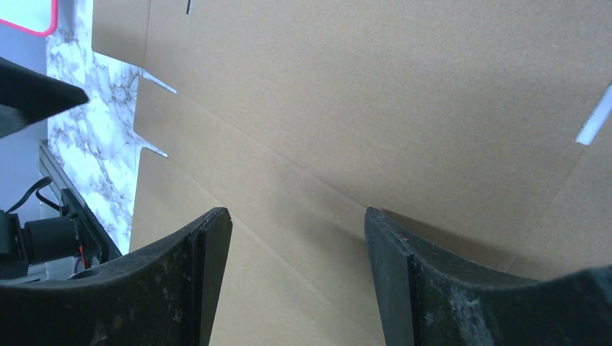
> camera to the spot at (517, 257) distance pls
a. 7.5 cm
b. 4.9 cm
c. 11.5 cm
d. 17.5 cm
c
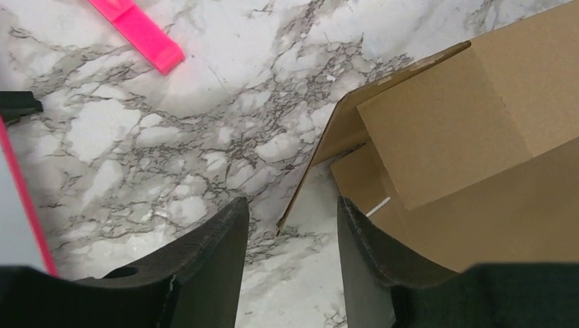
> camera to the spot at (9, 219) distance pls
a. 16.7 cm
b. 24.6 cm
b
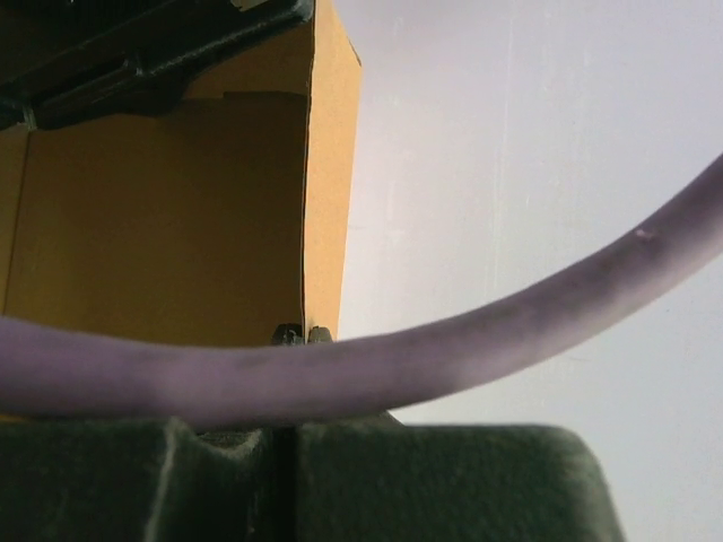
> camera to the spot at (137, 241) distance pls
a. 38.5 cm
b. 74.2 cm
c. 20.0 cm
c
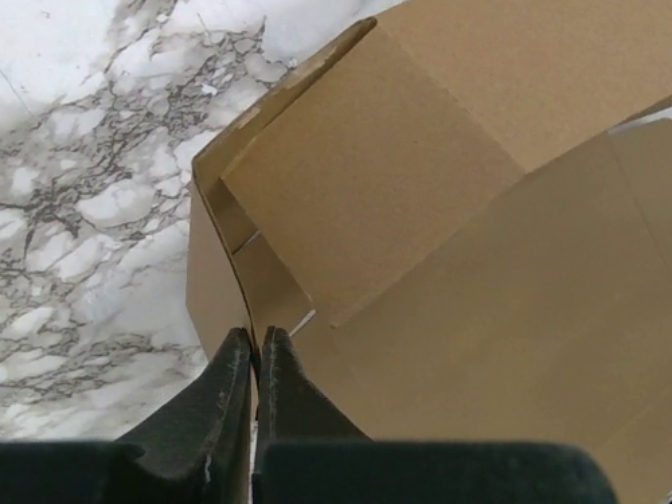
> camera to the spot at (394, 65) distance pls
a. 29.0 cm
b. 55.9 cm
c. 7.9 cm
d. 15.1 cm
d
